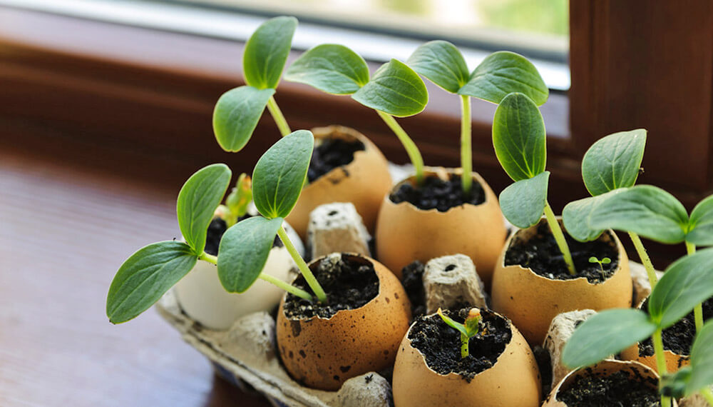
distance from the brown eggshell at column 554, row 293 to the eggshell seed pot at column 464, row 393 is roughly 53 mm
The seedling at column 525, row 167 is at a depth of 341 mm.
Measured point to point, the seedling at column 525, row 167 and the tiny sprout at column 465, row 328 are 53 mm apart.
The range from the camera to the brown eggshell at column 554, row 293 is 365 mm.
